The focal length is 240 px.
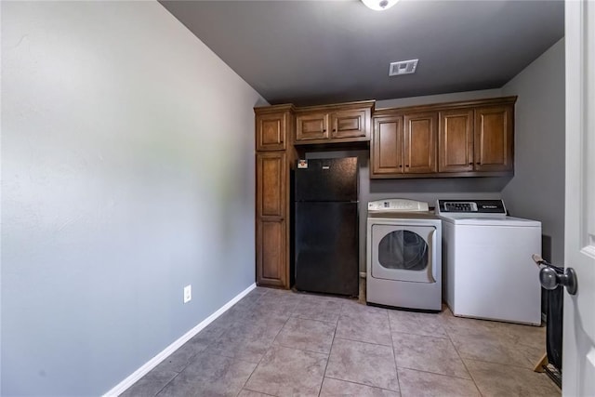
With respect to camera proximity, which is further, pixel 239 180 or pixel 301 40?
pixel 239 180

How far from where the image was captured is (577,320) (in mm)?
585

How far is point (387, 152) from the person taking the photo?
114 inches

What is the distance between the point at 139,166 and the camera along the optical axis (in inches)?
58.7

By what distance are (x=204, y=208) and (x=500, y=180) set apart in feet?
10.7

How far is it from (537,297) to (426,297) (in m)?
0.86

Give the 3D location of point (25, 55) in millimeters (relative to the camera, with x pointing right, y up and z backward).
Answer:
(-1117, 588, -996)

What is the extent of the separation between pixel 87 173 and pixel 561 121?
130 inches

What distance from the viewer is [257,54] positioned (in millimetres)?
2160

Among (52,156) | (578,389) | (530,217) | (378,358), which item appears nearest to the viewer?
(578,389)

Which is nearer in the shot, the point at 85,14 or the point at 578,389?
the point at 578,389

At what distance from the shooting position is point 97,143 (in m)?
1.26

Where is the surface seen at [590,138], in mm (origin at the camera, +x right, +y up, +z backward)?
(652, 132, -539)

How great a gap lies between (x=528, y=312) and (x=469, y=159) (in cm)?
153

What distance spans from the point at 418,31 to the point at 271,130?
5.54 feet

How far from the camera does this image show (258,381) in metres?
1.46

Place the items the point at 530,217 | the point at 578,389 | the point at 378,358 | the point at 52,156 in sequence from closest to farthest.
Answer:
the point at 578,389 < the point at 52,156 < the point at 378,358 < the point at 530,217

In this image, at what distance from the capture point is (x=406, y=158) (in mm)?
2842

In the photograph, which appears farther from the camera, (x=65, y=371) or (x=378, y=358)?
(x=378, y=358)

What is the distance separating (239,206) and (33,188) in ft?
5.43

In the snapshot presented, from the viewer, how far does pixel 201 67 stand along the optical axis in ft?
6.57

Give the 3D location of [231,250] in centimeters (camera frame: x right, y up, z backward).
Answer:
(-67, -53, -245)

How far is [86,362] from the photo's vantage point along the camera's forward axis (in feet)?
3.99
